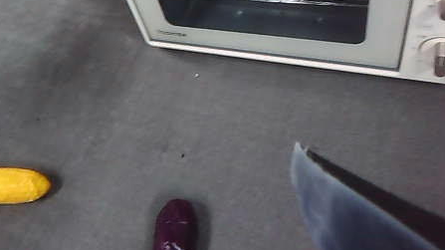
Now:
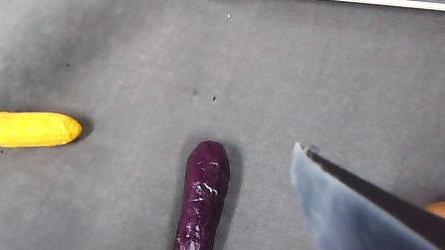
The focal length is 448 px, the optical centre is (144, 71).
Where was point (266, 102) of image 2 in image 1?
[232, 160]
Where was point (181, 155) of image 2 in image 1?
[150, 214]
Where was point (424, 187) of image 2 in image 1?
hidden
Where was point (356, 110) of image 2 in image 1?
hidden
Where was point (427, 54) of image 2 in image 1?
[380, 116]
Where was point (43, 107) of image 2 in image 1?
[11, 162]
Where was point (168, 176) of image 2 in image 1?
[137, 235]
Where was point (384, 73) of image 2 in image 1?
[341, 133]
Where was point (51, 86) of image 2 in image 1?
[20, 140]
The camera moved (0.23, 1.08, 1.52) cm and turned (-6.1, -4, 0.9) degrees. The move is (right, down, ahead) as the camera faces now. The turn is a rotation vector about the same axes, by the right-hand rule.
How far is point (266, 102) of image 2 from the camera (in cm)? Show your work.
Match in image 1: (232, 160)
Lens distortion: small
Without the rotation = (232, 160) rotated by (6.1, 4, -0.9) degrees = (264, 111)
Parallax in y = 111 - 102 = 9 px, too small to triangulate
Depth by eye ≈ 47.8 cm
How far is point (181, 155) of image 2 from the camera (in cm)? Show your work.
Match in image 1: (150, 214)
Lens distortion: small
Without the rotation = (150, 214) rotated by (6.1, 4, -0.9) degrees = (183, 163)
Parallax in y = 163 - 155 = 8 px, too small to triangulate
Depth by eye ≈ 48.2 cm
